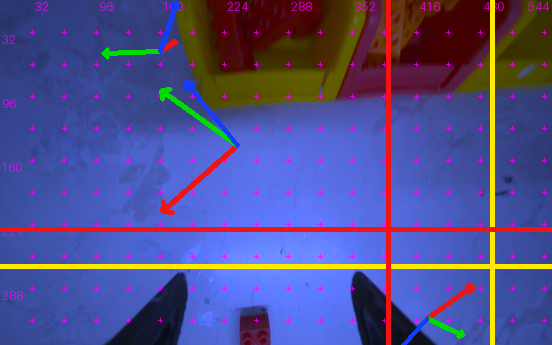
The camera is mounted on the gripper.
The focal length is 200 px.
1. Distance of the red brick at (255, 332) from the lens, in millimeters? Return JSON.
{"estimate_mm": 215}
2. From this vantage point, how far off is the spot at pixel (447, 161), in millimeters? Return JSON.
{"estimate_mm": 248}
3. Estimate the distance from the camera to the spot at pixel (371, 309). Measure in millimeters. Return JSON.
{"estimate_mm": 85}
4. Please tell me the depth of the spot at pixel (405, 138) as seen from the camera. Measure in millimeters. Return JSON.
{"estimate_mm": 236}
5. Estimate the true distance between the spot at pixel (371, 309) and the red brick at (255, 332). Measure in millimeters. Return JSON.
{"estimate_mm": 176}
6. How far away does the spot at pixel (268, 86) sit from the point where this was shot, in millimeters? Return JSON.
{"estimate_mm": 167}
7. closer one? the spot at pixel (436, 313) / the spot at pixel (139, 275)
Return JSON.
{"estimate": "spot at pixel (139, 275)"}
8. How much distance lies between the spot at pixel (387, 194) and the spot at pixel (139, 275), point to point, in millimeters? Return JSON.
{"estimate_mm": 281}
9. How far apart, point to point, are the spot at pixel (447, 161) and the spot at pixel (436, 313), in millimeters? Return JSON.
{"estimate_mm": 179}
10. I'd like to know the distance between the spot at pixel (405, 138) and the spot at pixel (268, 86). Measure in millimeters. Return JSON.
{"estimate_mm": 172}
